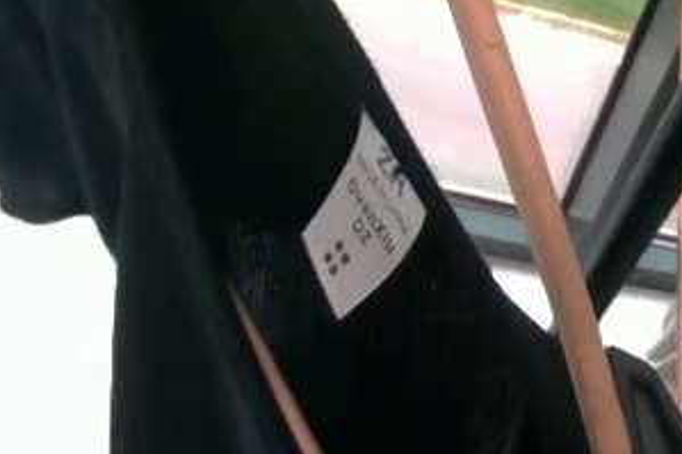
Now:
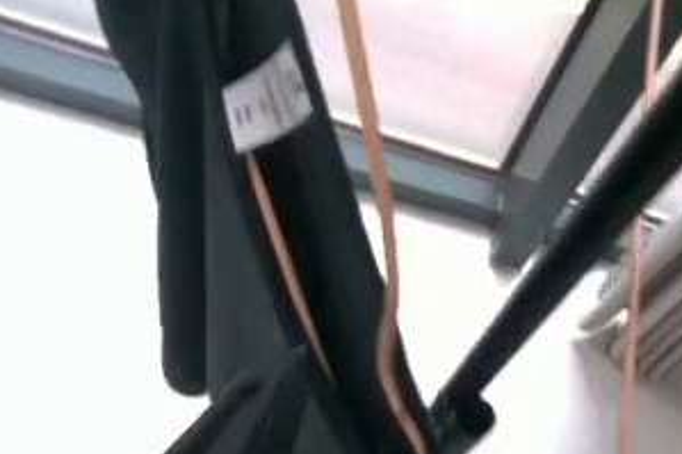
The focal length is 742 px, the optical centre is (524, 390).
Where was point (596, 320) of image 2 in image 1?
[663, 349]
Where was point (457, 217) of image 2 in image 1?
[518, 262]
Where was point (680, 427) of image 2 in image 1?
out of view
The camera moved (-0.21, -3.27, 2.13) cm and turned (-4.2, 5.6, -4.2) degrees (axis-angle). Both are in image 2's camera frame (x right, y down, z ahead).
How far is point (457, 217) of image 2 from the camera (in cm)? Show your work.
Match in image 1: (518, 262)
Lens distortion: small
Corrected for the turn = (518, 262) rotated by (4.2, -5.6, 4.2) degrees = (456, 202)
Shift in y = 202 - 217 = -15 px
Pixels from centre = 202 - 390 = -188 px
Depth = (focal length · move down - pixels from centre · move ahead) / shift = (742 · (-3.27) - (-188) · 2.13) / (-15) = (-2426.34 - (-400.44)) / (-15) = -2025.9 / (-15) = 135.1 cm
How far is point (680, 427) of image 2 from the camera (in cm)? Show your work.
Match in image 1: out of view, so can't triangulate
Depth ≈ 143.4 cm
